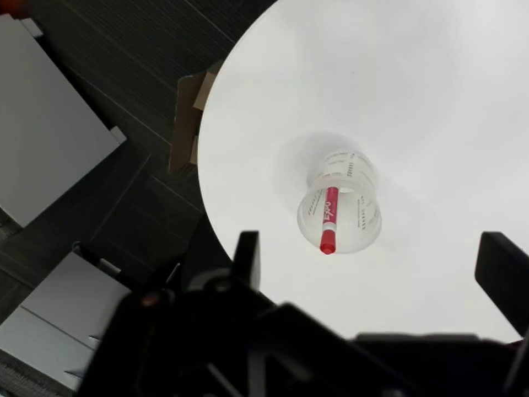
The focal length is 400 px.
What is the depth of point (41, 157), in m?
1.03
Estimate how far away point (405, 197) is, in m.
0.54
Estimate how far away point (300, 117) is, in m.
0.50
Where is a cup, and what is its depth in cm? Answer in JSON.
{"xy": [362, 215], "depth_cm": 45.3}
